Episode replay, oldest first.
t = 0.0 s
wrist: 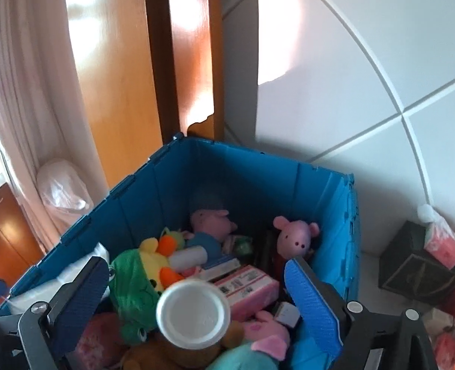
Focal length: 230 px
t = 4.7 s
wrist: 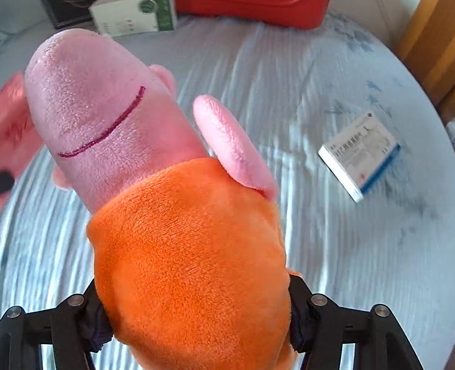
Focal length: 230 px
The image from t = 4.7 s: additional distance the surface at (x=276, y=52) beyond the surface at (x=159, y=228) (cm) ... 23.8
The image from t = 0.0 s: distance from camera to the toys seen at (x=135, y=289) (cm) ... 25.6
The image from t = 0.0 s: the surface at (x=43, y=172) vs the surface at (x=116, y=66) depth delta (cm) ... 42.8
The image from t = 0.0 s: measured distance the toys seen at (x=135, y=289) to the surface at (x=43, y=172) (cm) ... 104.3
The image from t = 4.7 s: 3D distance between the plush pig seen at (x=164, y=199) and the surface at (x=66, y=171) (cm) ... 4.9
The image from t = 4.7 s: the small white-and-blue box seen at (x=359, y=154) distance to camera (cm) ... 23.1
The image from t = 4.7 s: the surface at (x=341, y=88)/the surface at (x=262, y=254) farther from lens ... surface at (x=341, y=88)
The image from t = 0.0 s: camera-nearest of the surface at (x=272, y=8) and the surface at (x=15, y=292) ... surface at (x=15, y=292)
